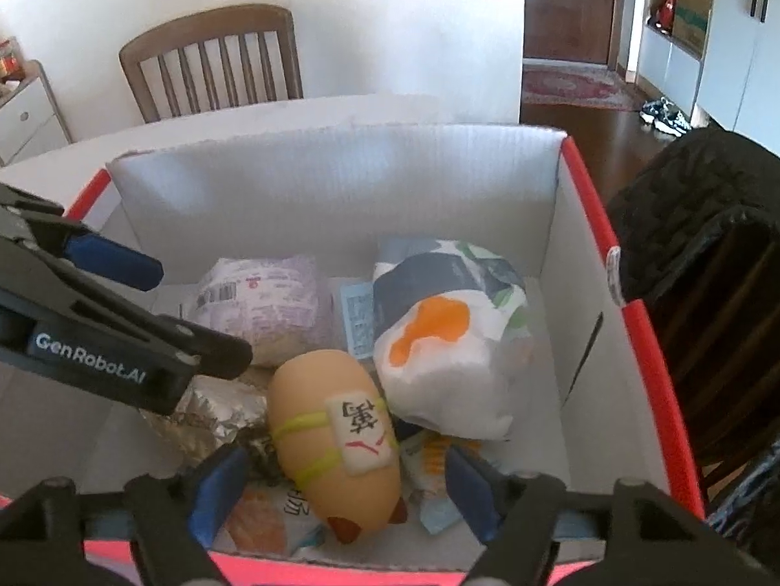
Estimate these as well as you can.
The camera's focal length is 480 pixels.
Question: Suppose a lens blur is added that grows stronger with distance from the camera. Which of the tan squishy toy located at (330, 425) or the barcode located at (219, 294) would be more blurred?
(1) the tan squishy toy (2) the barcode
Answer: (2) the barcode

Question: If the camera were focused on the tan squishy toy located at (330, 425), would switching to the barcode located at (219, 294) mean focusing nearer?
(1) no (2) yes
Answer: (1) no

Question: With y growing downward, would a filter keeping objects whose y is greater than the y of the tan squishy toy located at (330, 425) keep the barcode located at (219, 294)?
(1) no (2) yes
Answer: (1) no

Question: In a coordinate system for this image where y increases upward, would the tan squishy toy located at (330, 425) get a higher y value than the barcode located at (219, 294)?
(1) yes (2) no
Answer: (2) no

